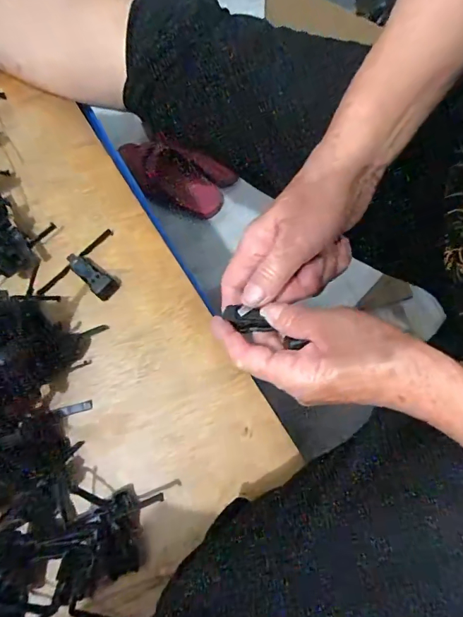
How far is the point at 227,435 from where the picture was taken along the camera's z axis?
0.320 m

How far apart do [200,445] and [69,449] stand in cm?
10.4

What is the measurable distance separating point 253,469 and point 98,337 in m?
0.170

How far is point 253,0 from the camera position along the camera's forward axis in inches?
57.73

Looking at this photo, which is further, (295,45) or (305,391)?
(295,45)

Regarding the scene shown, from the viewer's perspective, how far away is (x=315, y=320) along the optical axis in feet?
0.827

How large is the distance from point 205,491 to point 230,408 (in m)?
0.066

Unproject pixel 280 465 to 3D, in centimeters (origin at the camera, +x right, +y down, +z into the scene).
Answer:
(3.8, 12.3, 31.2)

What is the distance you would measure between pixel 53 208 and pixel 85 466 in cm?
23.6

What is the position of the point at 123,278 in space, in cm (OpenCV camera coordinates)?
(-9.7, -2.7, 35.8)

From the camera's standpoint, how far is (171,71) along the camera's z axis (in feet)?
1.275

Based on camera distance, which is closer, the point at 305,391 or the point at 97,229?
the point at 305,391

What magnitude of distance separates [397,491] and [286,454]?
3.42 inches

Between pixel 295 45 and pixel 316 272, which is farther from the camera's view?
pixel 295 45

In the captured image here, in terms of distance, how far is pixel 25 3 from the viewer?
1.285ft

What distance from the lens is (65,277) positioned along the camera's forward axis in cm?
35.6

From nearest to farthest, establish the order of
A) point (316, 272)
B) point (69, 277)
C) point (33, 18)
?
point (316, 272) → point (69, 277) → point (33, 18)

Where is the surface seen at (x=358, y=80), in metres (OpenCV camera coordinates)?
(0.082, -0.147, 0.255)

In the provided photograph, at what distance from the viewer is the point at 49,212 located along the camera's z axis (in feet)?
1.241

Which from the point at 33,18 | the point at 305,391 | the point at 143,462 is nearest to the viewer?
the point at 305,391

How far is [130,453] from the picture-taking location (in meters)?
0.317

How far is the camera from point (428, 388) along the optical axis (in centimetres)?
21.9

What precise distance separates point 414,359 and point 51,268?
1.010 ft
